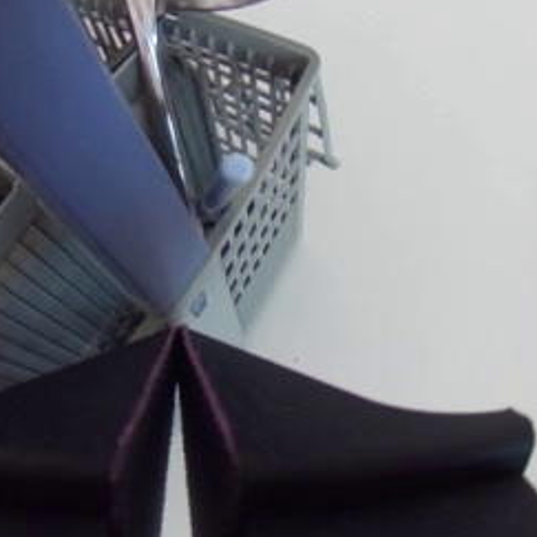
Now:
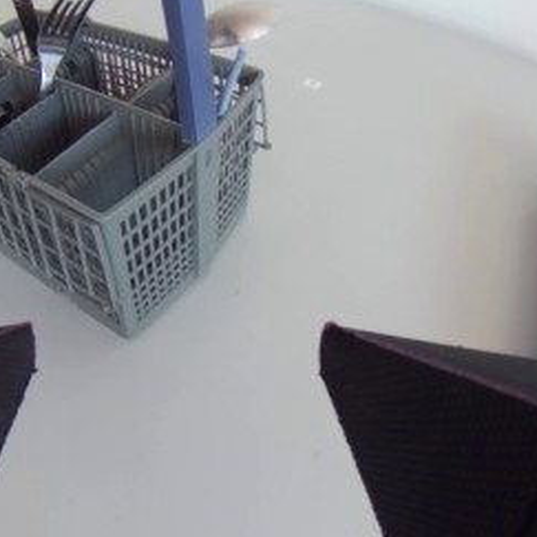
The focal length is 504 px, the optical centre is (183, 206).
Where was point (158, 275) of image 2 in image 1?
hidden
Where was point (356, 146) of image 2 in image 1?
[462, 76]
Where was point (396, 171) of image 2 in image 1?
[521, 117]
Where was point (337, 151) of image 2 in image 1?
[435, 86]
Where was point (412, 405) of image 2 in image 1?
on the gripper
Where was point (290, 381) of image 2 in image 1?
hidden
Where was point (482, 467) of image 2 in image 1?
on the gripper
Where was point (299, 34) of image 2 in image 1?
out of view
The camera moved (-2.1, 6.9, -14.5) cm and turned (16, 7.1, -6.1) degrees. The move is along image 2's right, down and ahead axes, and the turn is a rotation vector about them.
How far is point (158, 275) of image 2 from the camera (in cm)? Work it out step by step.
Same point in image 1: hidden, so can't triangulate
Depth ≈ 29.1 cm
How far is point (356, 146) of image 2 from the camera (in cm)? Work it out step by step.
Same point in image 1: (462, 76)
Lens distortion: too large to triangulate
Depth ≈ 43.1 cm
